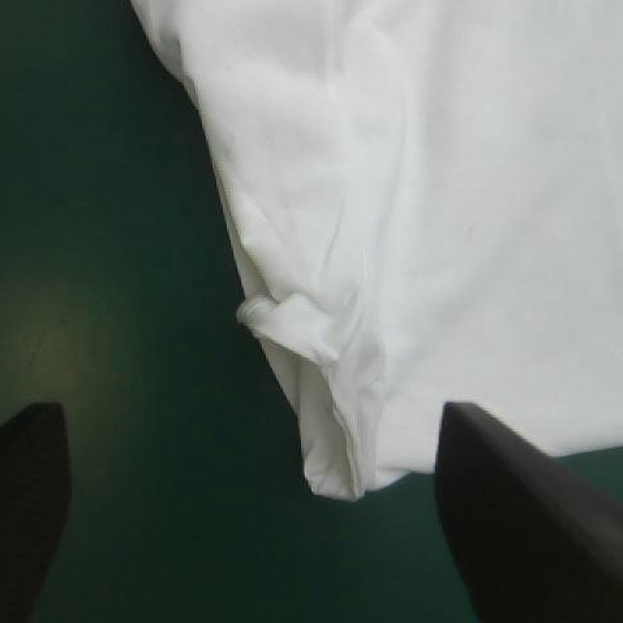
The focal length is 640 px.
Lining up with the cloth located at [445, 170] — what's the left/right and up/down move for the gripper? right 80 mm and up 19 mm
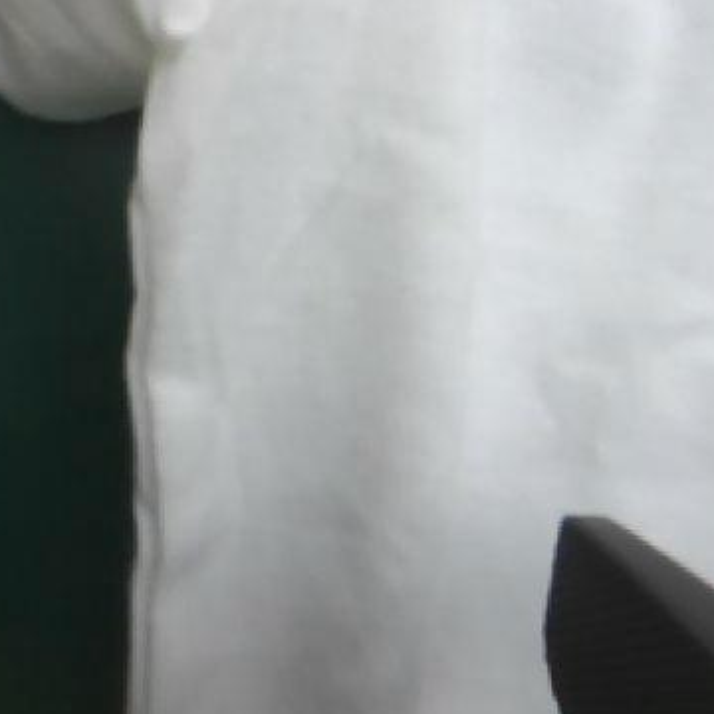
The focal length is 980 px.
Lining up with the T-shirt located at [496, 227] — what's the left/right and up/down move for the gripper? right 37 mm and up 37 mm
